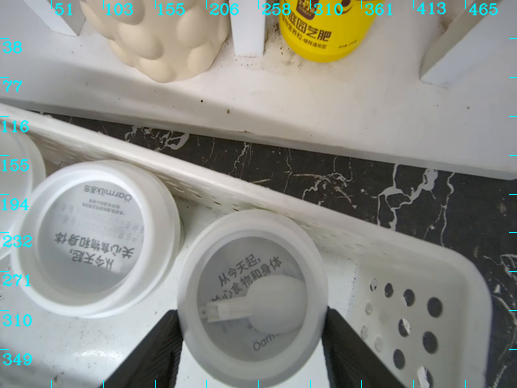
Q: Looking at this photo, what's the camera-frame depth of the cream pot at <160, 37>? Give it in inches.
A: 5.5 inches
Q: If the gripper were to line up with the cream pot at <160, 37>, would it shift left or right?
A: Left
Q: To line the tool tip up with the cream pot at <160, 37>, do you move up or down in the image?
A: Up
